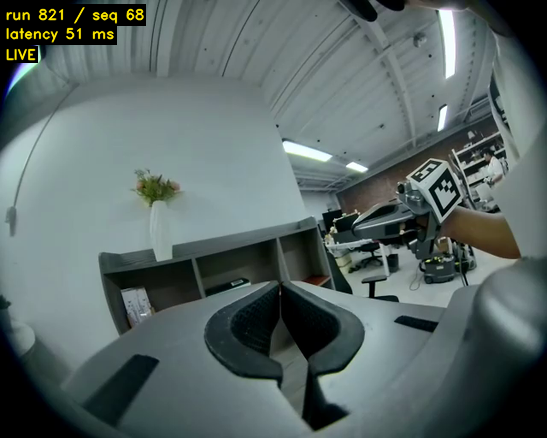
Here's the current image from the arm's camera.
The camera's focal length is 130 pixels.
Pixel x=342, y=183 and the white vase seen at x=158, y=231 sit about 18.9 feet from each other.
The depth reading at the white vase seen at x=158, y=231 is 1.1 feet.
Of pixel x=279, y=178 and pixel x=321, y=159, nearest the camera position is pixel x=279, y=178.
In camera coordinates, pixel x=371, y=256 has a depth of 8.8 feet.
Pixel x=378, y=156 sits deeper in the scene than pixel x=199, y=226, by 9.4 feet.
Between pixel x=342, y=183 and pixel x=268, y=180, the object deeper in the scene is pixel x=342, y=183.
